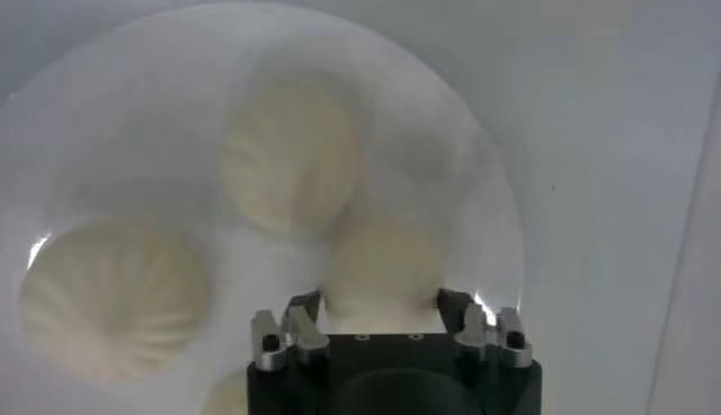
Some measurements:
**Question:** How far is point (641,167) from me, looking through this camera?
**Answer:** 30.7 cm

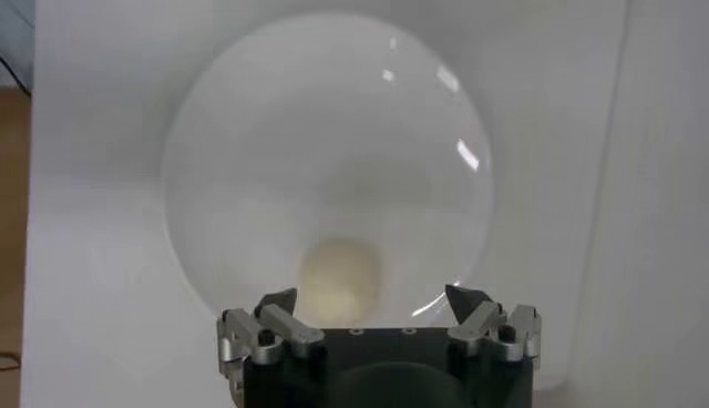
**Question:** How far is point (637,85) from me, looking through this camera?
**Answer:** 44.1 cm

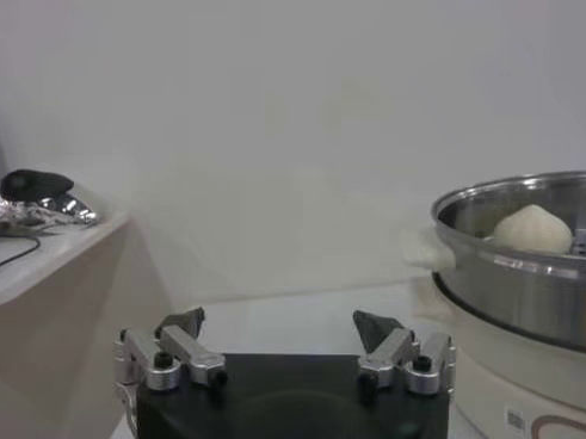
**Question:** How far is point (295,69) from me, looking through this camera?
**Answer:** 65.6 cm

